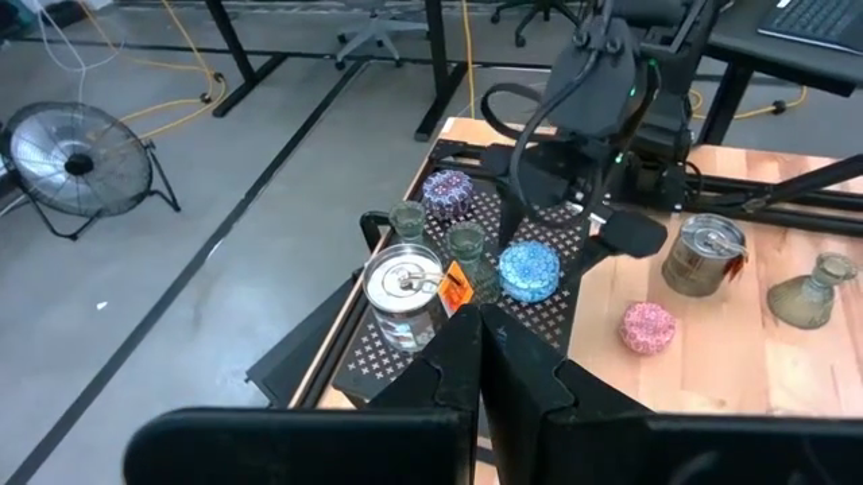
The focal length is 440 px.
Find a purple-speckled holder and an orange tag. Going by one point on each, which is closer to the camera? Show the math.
Purple-speckled holder: at (448, 186), depth ≈ 54.5 cm
Orange tag: at (453, 291), depth ≈ 40.9 cm
Comparison: 40.9 < 54.5
Closer: orange tag
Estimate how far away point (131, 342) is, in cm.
166.2
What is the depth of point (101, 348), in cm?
165.9
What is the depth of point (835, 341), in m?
0.54
